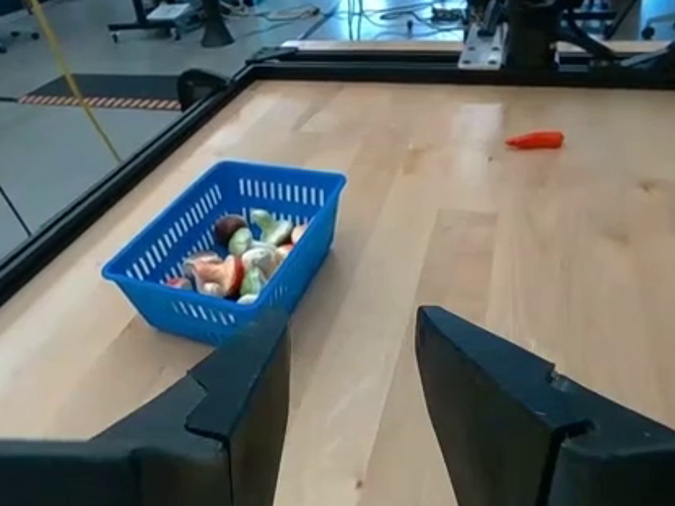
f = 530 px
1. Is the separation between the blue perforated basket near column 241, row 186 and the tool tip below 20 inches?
Yes.
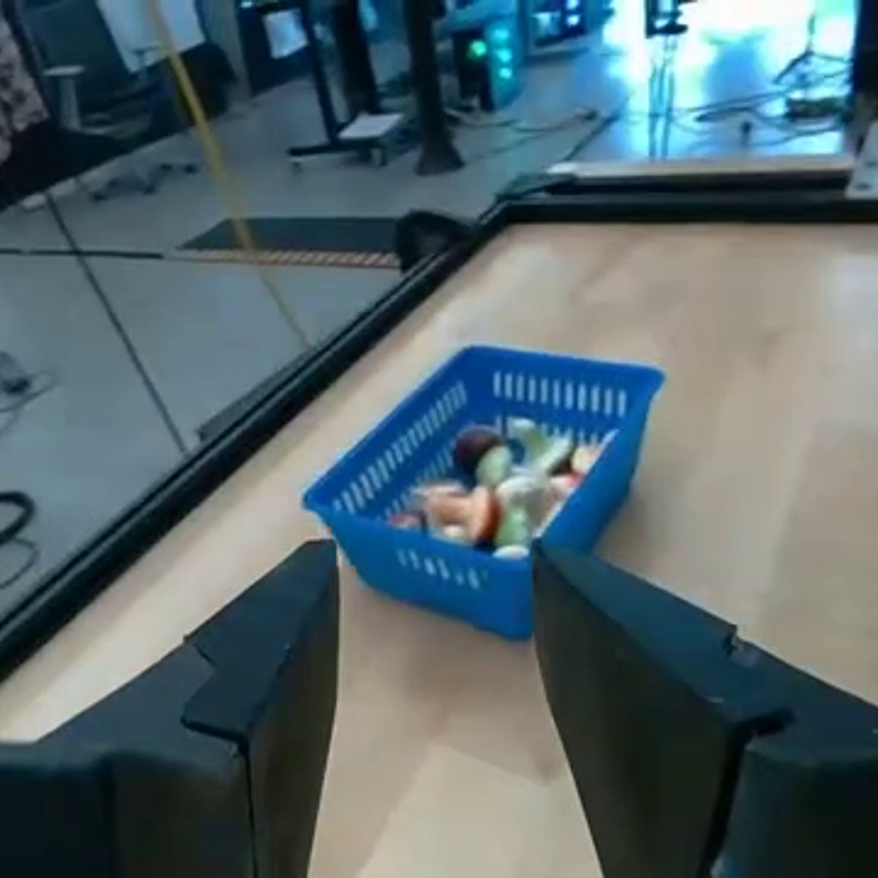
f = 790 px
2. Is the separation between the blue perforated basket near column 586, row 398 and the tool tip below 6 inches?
No.
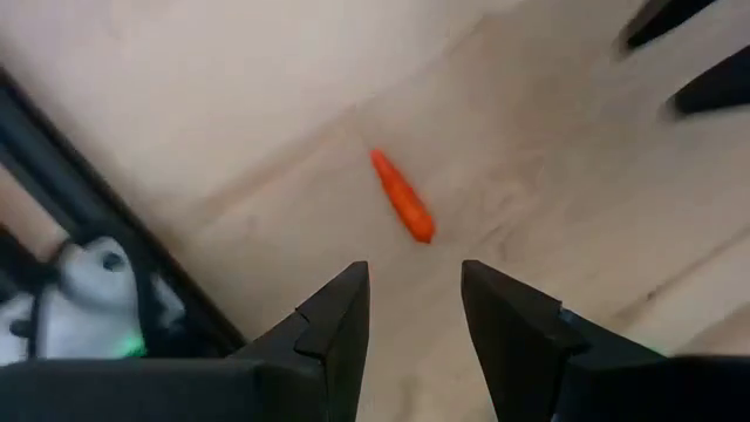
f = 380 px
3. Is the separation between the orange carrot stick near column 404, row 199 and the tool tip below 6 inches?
Yes.
